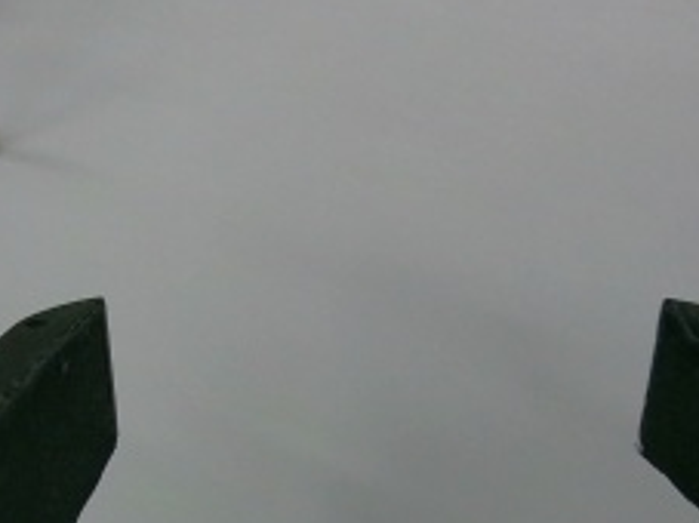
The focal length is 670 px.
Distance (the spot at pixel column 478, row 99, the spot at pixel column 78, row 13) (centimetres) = 17.4
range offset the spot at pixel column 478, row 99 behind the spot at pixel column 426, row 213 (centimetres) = 4.6
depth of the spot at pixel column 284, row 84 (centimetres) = 25.7
